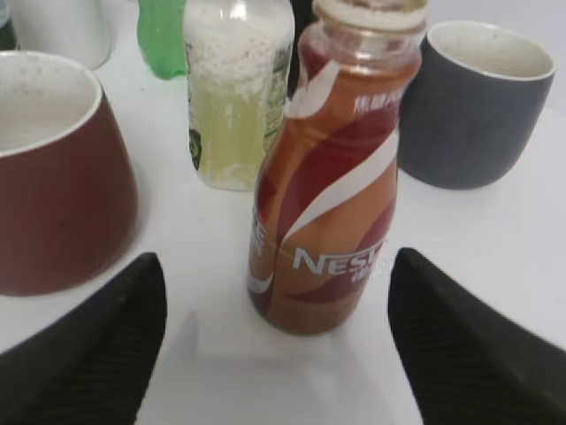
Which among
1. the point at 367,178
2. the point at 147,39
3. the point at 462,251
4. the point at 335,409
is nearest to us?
the point at 367,178

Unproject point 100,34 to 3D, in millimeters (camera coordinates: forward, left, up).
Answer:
(353, 149, 130)

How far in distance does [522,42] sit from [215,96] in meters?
0.200

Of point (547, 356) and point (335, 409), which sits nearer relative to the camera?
point (547, 356)

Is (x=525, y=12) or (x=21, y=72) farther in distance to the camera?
(x=525, y=12)

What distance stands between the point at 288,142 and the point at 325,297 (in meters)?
0.067

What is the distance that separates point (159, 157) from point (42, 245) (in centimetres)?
11.7

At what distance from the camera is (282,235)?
0.159m

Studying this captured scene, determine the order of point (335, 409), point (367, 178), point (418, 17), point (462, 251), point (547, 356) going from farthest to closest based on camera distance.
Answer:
point (462, 251), point (335, 409), point (367, 178), point (418, 17), point (547, 356)

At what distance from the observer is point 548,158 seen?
32.8cm

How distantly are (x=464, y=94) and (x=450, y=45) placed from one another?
66 millimetres

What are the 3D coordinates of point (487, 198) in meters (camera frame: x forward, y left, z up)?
(0.286, -0.133, -0.002)

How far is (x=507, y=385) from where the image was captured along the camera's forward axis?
0.067 meters

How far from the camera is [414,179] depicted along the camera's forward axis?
29.3 cm

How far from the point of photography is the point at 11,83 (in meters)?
0.204

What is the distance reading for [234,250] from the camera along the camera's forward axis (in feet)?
0.767

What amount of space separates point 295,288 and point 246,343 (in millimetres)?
44

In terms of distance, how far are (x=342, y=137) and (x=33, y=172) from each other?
0.364 ft

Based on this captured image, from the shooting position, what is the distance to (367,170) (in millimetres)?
141

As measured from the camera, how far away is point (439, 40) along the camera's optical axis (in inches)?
11.19

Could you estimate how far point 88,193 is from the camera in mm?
180

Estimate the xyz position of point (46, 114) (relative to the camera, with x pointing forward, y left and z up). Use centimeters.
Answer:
(21.7, 11.8, 4.0)

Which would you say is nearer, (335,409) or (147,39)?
(335,409)
